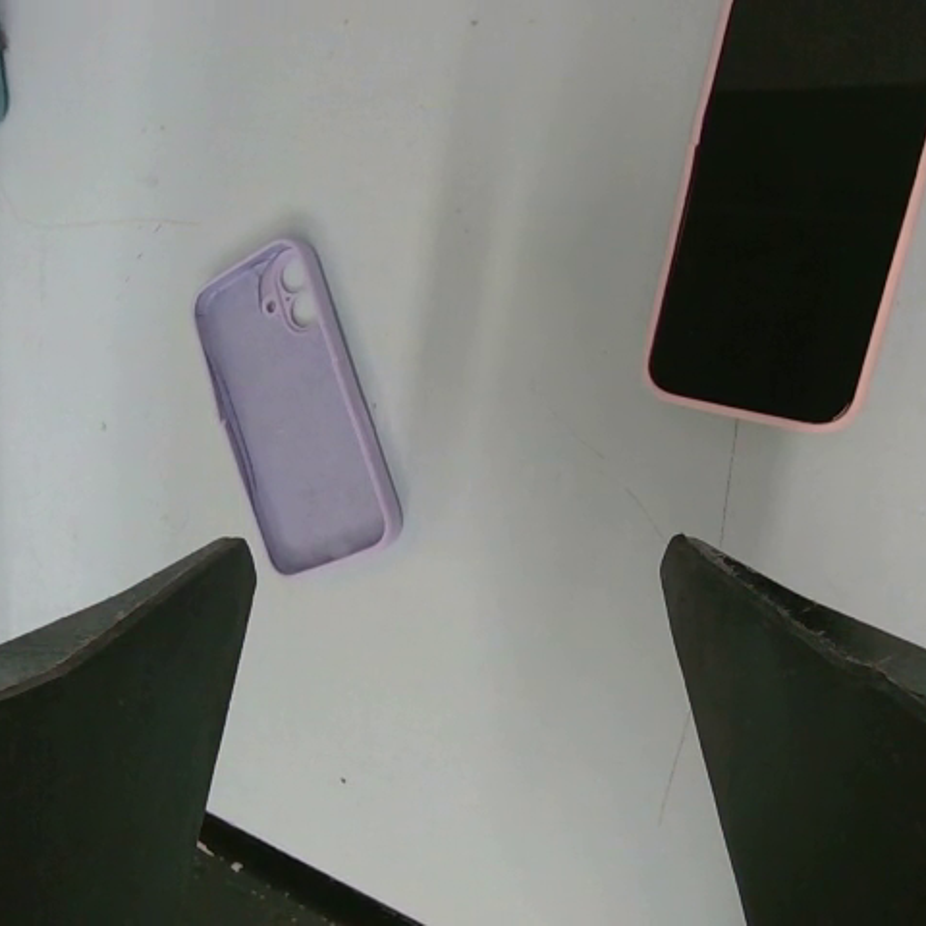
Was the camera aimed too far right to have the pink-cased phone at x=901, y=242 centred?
No.

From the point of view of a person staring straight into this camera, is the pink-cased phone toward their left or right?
Left.

